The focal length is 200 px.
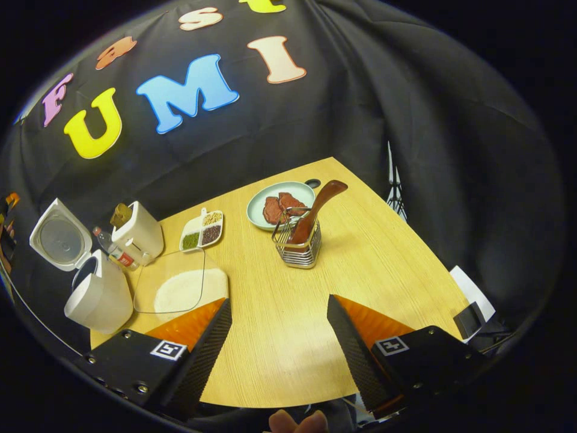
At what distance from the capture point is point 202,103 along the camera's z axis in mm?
548

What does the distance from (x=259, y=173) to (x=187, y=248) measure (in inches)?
18.26

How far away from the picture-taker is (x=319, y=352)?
0.240 meters

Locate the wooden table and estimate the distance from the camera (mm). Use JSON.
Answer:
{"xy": [371, 252], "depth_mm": 362}

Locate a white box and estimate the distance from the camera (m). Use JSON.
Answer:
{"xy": [140, 231], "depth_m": 0.466}

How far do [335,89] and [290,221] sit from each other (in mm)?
637

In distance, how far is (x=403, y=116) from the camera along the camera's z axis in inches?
20.08

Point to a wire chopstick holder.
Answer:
(299, 246)

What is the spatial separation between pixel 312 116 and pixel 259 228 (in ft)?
1.798

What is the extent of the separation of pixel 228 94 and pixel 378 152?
67.4cm

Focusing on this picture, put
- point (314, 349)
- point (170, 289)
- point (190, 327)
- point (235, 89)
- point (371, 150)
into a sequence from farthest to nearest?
point (371, 150), point (235, 89), point (170, 289), point (314, 349), point (190, 327)

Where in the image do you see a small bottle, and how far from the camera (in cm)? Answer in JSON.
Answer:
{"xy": [116, 251], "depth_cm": 43.6}

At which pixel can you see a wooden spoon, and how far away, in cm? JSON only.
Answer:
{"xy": [316, 208], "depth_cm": 31.0}

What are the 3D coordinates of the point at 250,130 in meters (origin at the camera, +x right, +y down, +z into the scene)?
(-0.141, -0.385, 0.675)

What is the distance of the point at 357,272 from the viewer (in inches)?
13.32

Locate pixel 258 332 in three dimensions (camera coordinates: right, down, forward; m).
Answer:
(-0.052, 0.245, 0.293)

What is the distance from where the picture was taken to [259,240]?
47.9cm

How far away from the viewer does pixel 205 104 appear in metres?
0.555

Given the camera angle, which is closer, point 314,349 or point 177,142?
point 314,349

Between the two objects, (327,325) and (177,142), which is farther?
(177,142)

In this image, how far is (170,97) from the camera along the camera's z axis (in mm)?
479

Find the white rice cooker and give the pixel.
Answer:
(98, 294)

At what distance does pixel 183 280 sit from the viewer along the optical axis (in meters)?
0.411
